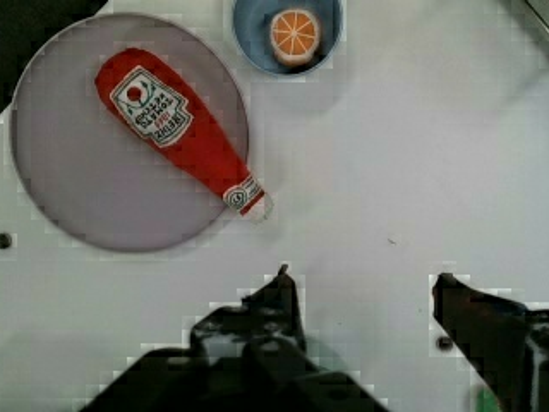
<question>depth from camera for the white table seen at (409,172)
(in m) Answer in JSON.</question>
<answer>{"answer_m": 0.563}</answer>
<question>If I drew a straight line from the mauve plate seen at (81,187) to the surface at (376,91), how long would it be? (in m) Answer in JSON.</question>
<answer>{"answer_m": 0.319}</answer>
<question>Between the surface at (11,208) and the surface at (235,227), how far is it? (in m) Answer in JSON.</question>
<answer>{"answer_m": 0.229}</answer>
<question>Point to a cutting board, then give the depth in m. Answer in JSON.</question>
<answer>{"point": null, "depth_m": null}</answer>
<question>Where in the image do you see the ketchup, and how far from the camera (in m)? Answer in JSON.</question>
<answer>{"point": [177, 129], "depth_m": 0.506}</answer>
